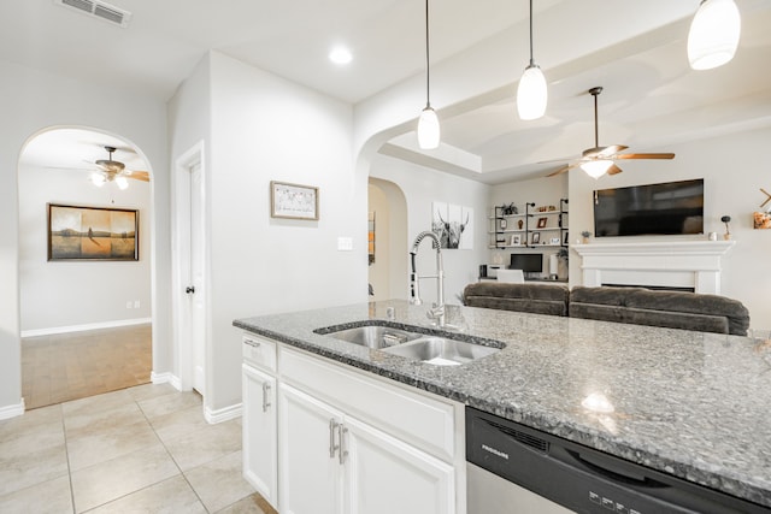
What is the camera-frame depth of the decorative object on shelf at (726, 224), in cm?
439.8
